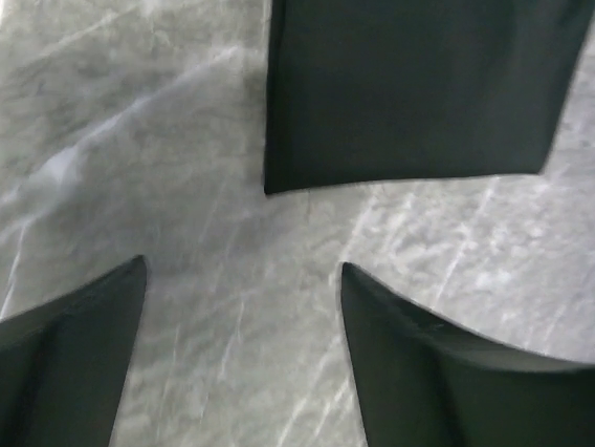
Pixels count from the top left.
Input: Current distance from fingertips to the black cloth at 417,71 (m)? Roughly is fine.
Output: 0.14 m
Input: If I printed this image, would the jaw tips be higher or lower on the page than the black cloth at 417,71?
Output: lower
